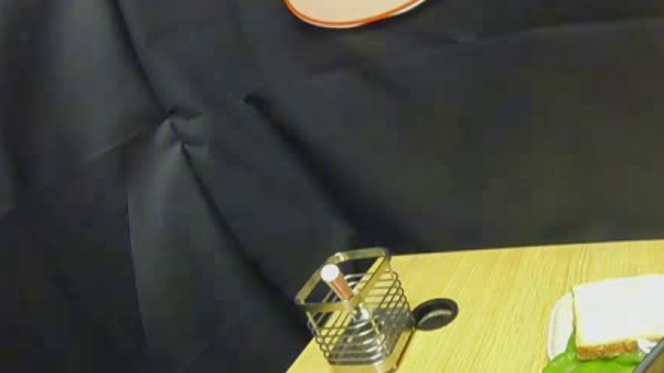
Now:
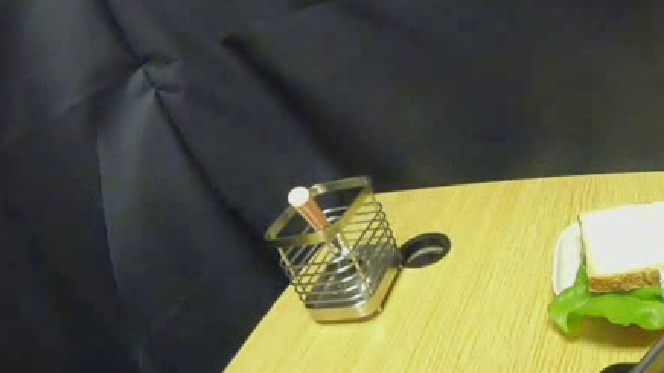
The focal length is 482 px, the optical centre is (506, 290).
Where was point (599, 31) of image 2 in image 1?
[595, 107]
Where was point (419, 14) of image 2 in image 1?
[431, 89]
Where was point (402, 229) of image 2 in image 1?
[415, 293]
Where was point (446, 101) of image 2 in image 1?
[456, 170]
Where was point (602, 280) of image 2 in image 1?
[588, 349]
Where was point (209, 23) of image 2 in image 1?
[233, 84]
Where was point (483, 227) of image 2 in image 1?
[488, 293]
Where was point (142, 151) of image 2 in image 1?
[169, 203]
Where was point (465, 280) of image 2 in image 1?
[471, 343]
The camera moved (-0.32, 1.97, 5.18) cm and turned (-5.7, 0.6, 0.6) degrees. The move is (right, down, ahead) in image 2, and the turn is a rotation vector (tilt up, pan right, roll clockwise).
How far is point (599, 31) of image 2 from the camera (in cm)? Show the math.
Same point in image 1: (595, 107)
Lens distortion: too large to triangulate
Depth by eye ≈ 41.7 cm
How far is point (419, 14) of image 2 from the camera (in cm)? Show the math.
Same point in image 1: (431, 89)
Lens distortion: too large to triangulate
Depth by eye ≈ 43.3 cm
